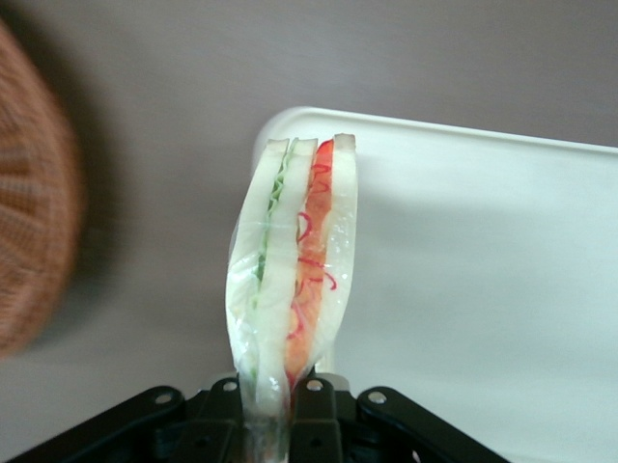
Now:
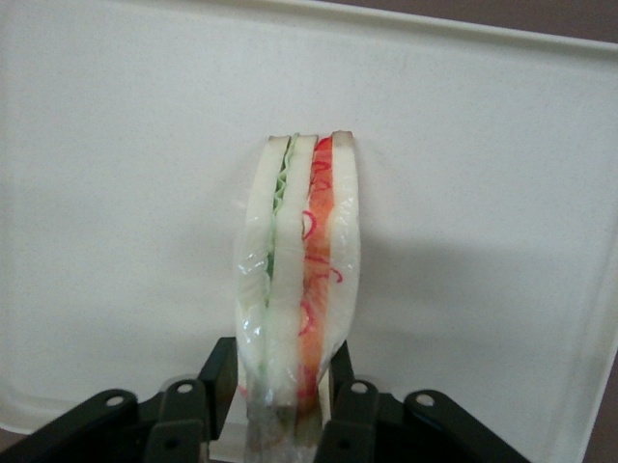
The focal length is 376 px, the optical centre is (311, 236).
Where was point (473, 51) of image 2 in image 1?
out of view
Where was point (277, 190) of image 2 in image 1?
moved
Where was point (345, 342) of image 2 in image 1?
on the gripper
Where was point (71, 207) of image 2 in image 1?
hidden
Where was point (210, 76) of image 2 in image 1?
[447, 187]
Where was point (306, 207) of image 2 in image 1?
moved
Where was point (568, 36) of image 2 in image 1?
out of view
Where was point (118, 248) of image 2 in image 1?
[356, 312]
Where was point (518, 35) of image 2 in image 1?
out of view
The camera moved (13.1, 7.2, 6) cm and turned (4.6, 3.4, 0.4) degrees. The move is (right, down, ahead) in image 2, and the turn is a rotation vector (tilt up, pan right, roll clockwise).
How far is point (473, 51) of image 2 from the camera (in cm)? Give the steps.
Same point in image 1: out of view, so can't triangulate
Depth by eye ≈ 19.4 cm
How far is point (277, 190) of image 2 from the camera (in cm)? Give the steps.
Same point in image 1: it moved, so can't triangulate
Depth by eye ≈ 16.5 cm
